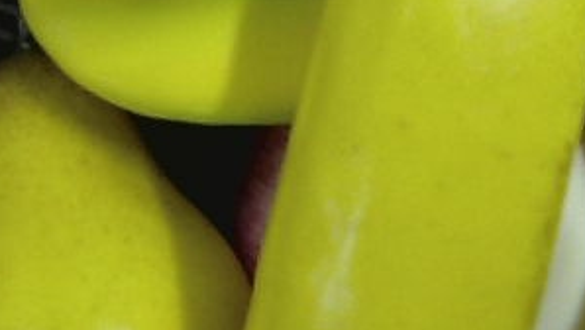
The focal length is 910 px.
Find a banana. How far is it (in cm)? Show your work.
Position in the image: (436, 134)
Edges: (305, 87), (570, 153)
Apparent size = √((570 - 305)² + (153 - 87)²) = 273 px
Physical size ≈ 3.8 cm
Depth = focal length · physical size / apparent size = 910 · 3.8 / 273 = 12.7 cm
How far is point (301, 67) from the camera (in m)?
0.159
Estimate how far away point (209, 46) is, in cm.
15.7
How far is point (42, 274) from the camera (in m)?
0.148
